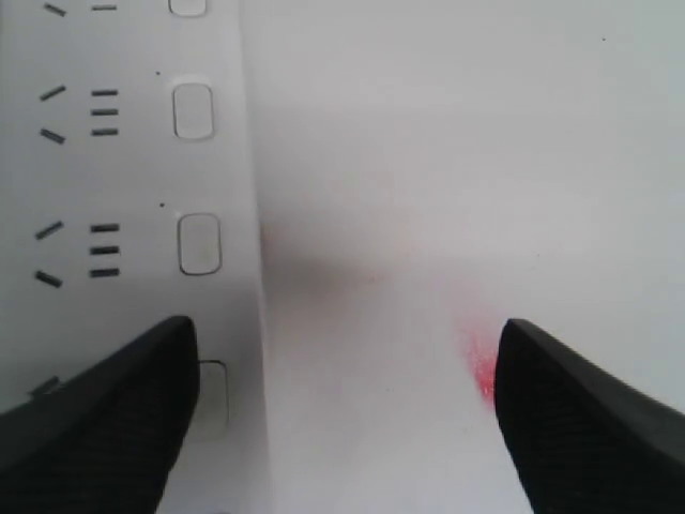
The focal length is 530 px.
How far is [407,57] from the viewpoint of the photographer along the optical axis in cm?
20.8

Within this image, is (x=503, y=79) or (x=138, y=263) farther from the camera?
(x=503, y=79)

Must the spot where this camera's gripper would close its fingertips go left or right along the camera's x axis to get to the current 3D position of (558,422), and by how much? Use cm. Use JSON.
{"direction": "right", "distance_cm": 3.6}

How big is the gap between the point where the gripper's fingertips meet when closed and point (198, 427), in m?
0.047

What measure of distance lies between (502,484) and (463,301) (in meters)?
0.061

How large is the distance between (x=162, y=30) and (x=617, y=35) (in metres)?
0.181

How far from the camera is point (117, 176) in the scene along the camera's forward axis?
153mm

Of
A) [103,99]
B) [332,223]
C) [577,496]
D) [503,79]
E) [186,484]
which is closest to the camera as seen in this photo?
[577,496]

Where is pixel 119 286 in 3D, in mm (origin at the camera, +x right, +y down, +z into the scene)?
(-61, 14, 146)

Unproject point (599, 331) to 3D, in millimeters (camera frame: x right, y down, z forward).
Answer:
(93, 34, 191)

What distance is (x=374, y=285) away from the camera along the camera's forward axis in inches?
7.30

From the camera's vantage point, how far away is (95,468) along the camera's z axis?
0.075 m

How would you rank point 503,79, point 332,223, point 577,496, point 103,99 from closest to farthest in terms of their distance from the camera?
point 577,496
point 103,99
point 332,223
point 503,79

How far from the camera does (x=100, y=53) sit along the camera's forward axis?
0.529ft

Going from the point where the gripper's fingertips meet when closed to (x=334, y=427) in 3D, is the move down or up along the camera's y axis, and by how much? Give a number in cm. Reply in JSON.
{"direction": "down", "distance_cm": 2.9}

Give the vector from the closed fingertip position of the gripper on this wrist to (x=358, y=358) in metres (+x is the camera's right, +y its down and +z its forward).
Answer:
(0.004, 0.008, 0.059)

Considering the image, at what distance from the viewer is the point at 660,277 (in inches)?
7.85

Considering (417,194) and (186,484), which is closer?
(186,484)

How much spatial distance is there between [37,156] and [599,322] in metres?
0.192

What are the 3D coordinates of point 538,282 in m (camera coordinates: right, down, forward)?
(0.072, 0.017, 0.193)

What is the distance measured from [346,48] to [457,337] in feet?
0.384

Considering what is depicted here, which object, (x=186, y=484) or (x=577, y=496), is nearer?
(x=577, y=496)

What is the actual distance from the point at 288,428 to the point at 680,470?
0.128 meters

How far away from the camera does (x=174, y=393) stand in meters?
0.106

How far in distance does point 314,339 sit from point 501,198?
0.088m

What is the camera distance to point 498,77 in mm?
211

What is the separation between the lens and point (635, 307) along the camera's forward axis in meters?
0.195
